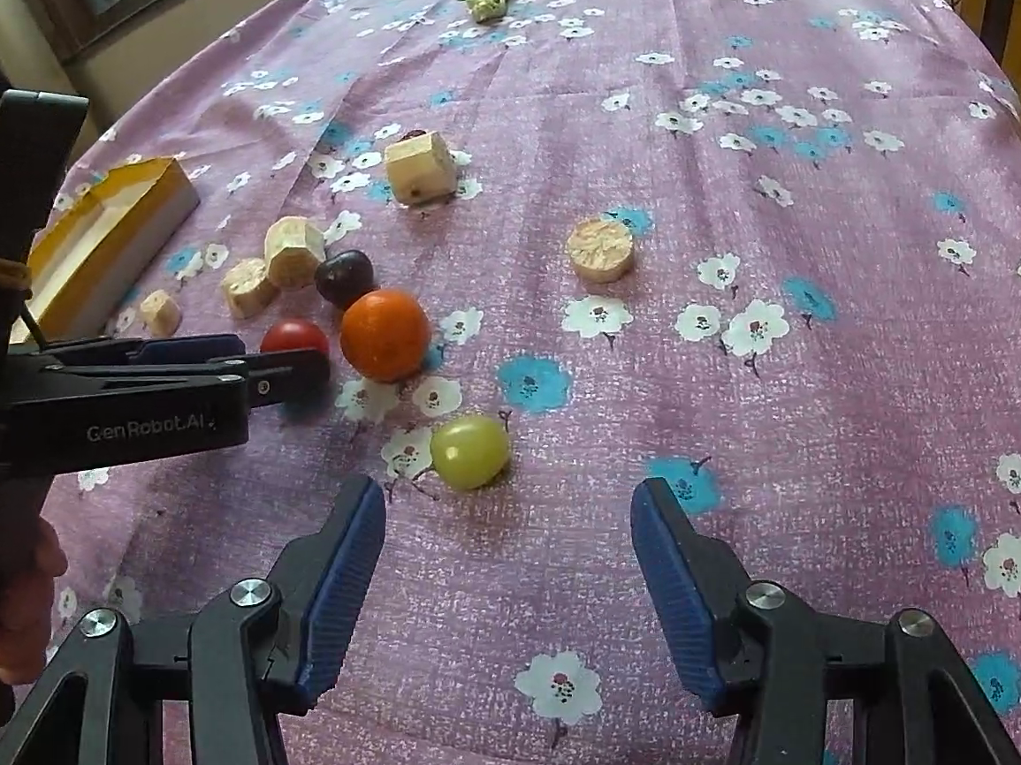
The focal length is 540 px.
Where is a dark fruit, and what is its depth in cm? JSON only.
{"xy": [346, 275], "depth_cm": 24.0}
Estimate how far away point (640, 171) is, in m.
0.27
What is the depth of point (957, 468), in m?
0.14
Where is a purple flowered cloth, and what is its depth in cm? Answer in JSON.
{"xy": [857, 343], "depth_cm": 17.7}
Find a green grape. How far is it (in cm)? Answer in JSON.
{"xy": [468, 446], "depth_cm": 17.5}
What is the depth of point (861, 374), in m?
0.17
